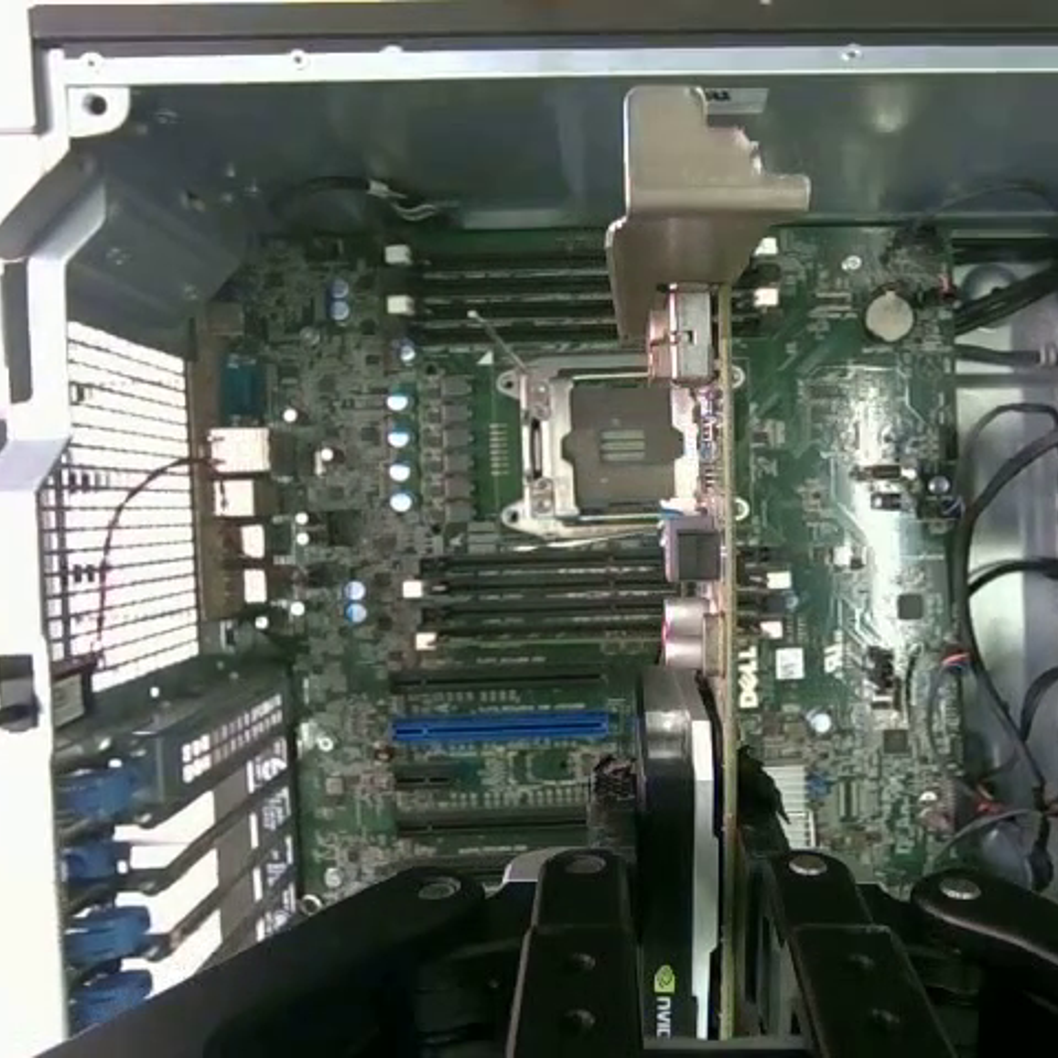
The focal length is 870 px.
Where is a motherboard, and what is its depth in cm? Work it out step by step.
Position in the image: (455, 472)
Opposite edges: (218, 565), (941, 554)
Span in pixels = √((941 - 218)² + (565 - 554)²) = 723 px
Actual span ≈ 29.9 cm
Depth = focal length × actual span / span in pixels = 870 × 29.9 / 723 = 36.0 cm
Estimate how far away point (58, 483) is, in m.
0.239
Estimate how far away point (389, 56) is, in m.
0.213
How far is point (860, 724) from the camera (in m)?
0.372
